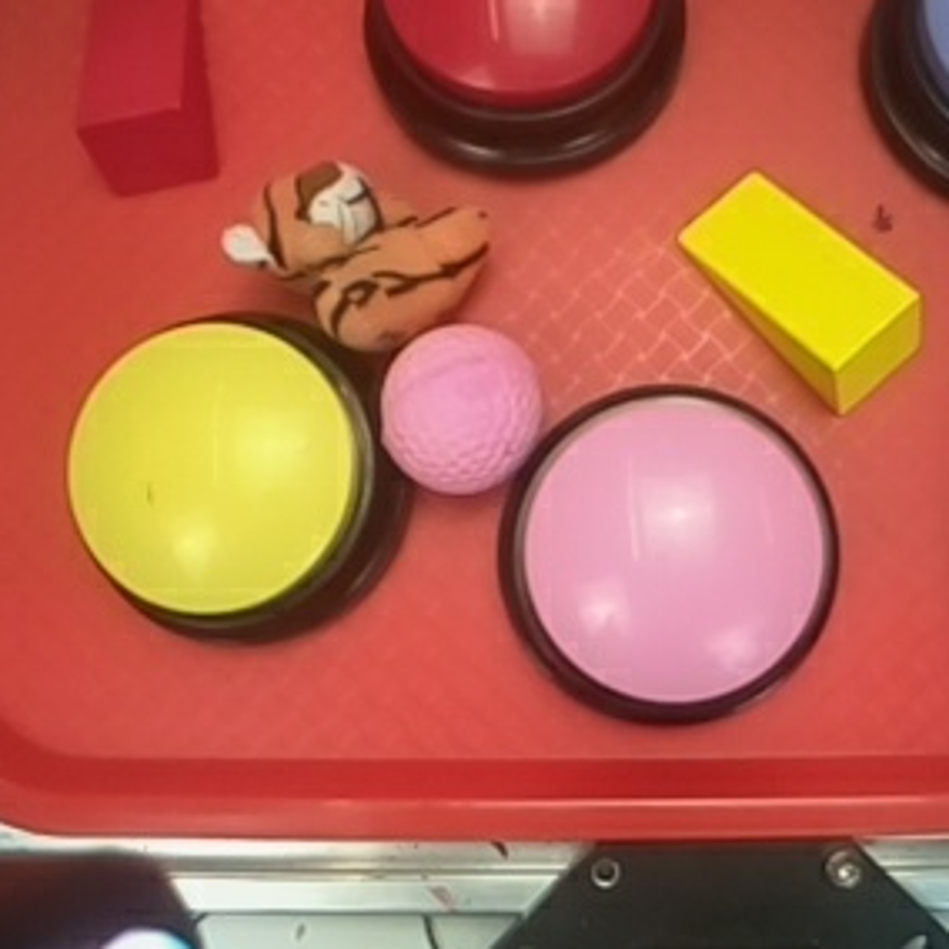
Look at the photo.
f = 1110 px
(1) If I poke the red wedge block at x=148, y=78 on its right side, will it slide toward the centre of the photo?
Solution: no
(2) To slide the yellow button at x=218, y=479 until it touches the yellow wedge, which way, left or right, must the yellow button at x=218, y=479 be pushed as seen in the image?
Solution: right
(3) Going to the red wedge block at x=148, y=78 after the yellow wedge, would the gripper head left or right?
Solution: left
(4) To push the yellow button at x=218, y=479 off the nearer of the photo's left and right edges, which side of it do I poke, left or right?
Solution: right
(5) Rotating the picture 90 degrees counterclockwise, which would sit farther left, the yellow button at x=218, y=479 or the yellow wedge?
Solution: the yellow wedge
